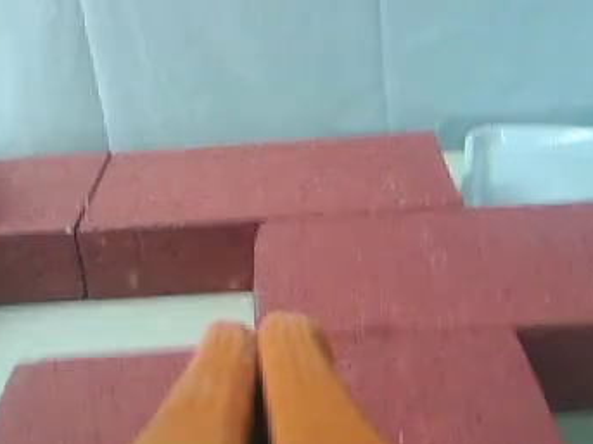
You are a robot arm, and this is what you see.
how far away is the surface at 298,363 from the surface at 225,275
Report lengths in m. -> 0.434m.
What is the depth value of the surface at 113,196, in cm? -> 56.0cm.
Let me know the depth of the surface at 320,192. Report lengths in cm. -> 54.2cm.
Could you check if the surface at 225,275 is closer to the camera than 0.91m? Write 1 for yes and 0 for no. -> 1
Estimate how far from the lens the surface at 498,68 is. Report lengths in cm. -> 70.4cm.
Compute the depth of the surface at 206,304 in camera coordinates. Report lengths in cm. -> 53.2cm.
